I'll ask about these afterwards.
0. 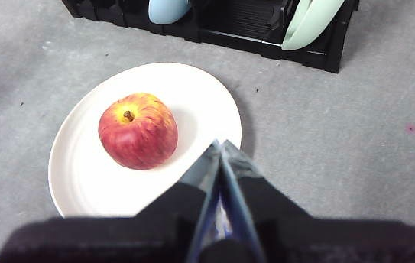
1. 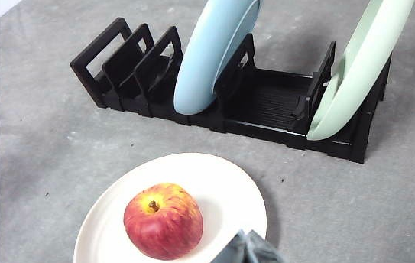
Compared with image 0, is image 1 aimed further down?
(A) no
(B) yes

(A)

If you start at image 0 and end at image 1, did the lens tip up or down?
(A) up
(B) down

(A)

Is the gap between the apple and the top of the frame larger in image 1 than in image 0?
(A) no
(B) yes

(B)

